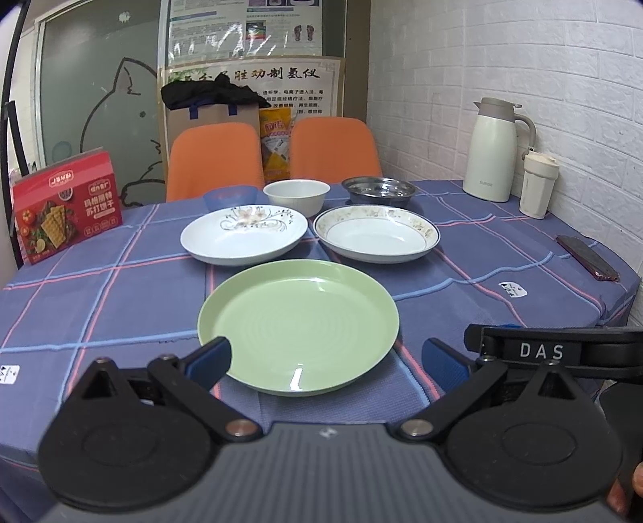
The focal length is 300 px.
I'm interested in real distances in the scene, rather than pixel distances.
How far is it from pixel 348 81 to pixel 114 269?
1.47 metres

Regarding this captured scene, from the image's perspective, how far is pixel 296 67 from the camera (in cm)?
125.9

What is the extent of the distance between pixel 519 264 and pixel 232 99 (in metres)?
1.24

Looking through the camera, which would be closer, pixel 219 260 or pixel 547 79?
pixel 219 260

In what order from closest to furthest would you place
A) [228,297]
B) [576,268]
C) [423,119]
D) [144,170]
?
[228,297], [576,268], [423,119], [144,170]

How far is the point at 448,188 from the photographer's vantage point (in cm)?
72.2

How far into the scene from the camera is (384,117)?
4.268ft

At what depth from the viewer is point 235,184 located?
982 mm

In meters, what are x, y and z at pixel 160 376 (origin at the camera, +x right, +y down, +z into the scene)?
(-0.051, 0.032, 0.074)

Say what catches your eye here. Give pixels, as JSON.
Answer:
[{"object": "red cracker box", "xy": [66, 209]}]

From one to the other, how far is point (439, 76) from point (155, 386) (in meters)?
1.16

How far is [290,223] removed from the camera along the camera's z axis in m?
0.45

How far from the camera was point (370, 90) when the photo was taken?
1376mm

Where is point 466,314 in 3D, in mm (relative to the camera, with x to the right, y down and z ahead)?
(140, 48, 286)

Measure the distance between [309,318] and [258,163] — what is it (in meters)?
0.84

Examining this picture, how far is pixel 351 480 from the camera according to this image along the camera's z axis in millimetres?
45

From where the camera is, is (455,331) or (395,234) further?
(395,234)

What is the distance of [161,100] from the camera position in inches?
44.11
